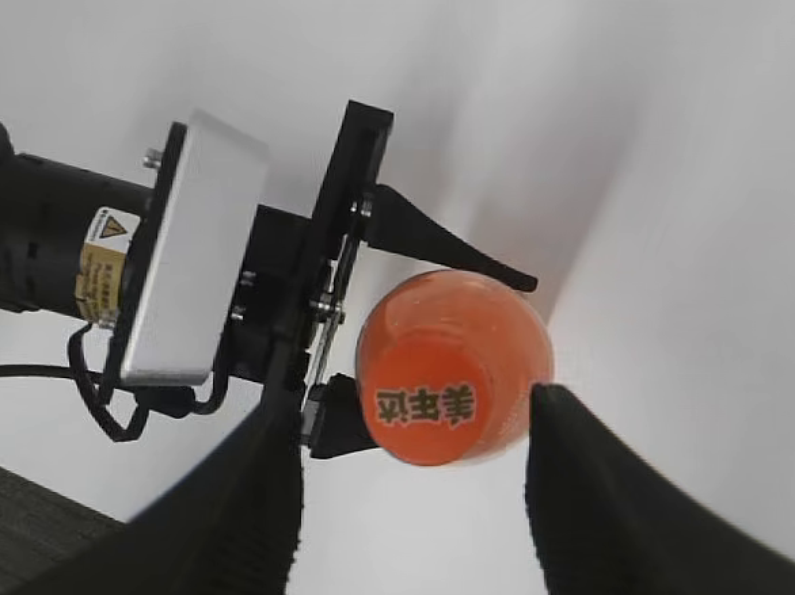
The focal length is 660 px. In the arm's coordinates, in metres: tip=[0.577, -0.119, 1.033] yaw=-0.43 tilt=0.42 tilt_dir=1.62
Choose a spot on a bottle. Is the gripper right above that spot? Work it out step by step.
Bottle: pixel (453, 351)
Where the gripper would land: (437, 408)
Offset right in the picture ≈ 0.004 m
Offset up in the picture ≈ 0.013 m
Picture right, in the arm's axes = (cos(yaw), sin(yaw)) = (cos(-0.43), sin(-0.43)) = (0.909, -0.417)
Picture up, in the arm's axes = (-sin(yaw), cos(yaw)) = (0.417, 0.909)
Move = offset right · picture right + offset up · picture up = 0.004 · (0.909, -0.417) + 0.013 · (0.417, 0.909) = (0.009, 0.010) m
New position = tip + move = (0.577, -0.119) + (0.009, 0.010) = (0.586, -0.109) m
Length of the move = √(0.009² + 0.010²) = 0.013 m
Lined up (within 0.02 m)? 0.013 < 0.02, so yes
